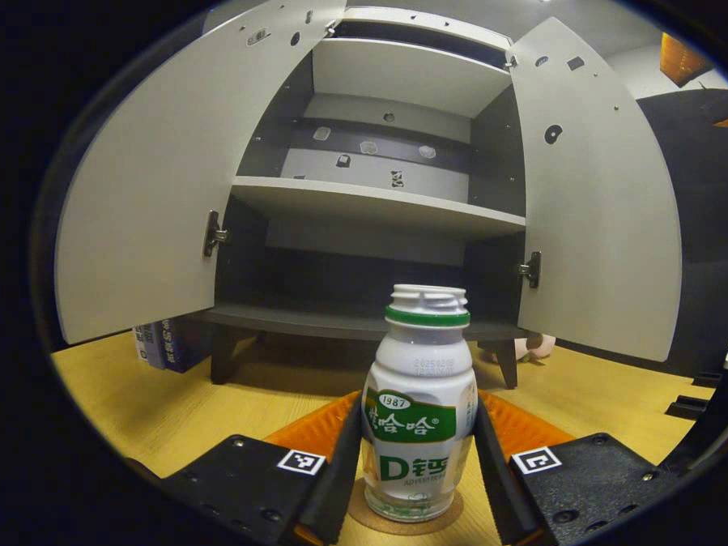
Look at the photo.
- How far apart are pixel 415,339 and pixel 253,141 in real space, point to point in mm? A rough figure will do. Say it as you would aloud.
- four hundred sixteen millimetres
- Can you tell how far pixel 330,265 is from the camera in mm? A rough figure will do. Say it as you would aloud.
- five hundred eighty-three millimetres
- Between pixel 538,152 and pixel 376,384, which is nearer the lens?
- pixel 376,384
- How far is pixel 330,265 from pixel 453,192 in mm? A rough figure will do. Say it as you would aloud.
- three hundred eighty-three millimetres
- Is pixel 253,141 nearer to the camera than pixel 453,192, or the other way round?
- pixel 253,141
